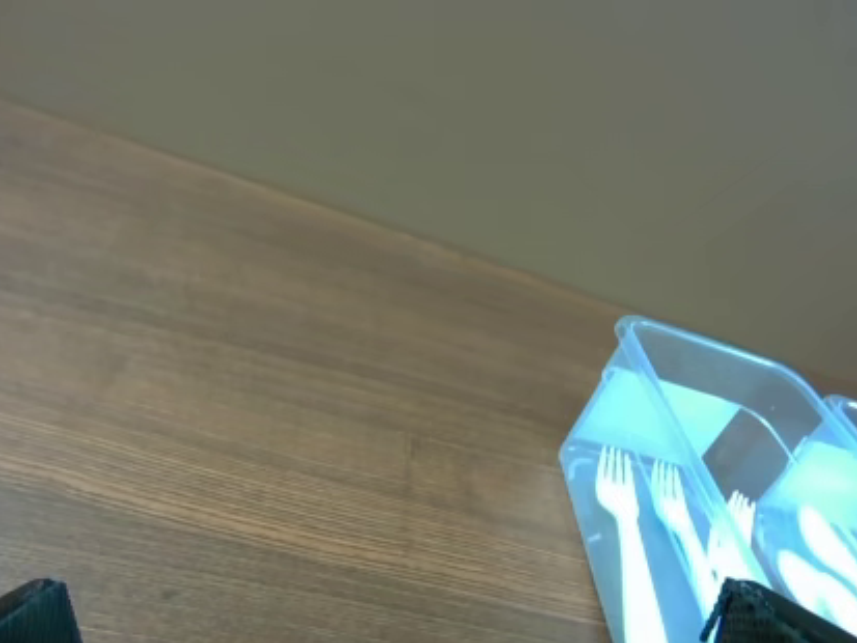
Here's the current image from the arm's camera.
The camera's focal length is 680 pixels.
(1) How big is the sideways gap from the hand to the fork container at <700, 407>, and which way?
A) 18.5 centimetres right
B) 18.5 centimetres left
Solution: A
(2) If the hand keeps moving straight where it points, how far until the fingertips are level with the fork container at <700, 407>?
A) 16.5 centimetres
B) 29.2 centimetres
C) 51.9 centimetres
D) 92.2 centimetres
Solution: B
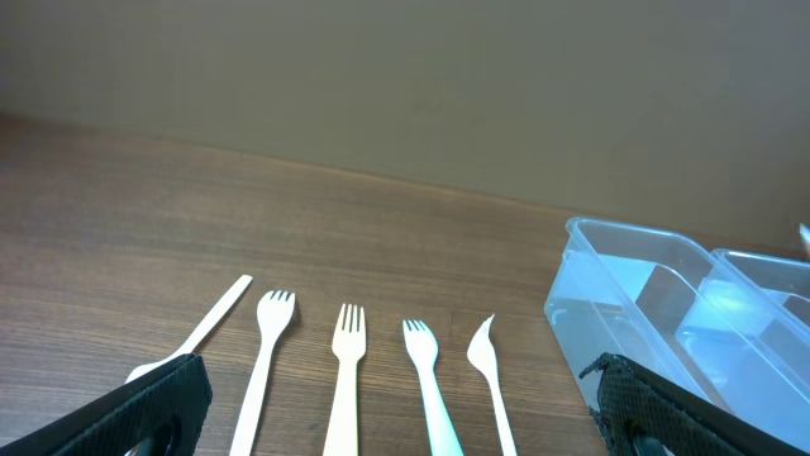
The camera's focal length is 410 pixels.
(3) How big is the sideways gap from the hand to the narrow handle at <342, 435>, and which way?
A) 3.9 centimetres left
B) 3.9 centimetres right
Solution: A
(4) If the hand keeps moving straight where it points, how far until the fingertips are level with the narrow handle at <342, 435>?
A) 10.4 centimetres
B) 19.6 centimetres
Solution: A
